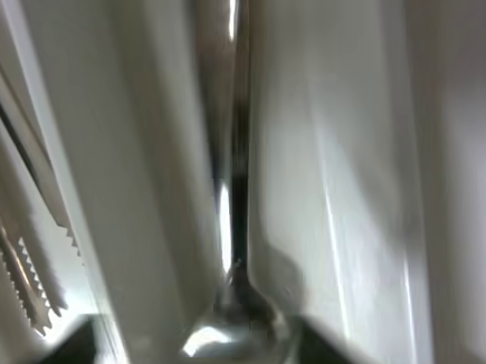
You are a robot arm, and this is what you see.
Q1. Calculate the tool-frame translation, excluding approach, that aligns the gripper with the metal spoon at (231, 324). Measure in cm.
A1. The in-plane displacement from the gripper axis to the metal spoon at (231, 324) amounts to 1.8 cm right and 5.0 cm down.

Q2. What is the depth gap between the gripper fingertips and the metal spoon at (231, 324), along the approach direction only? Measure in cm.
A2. The along-axis distance from the fingertips to the metal spoon at (231, 324) works out to 5.6 cm.

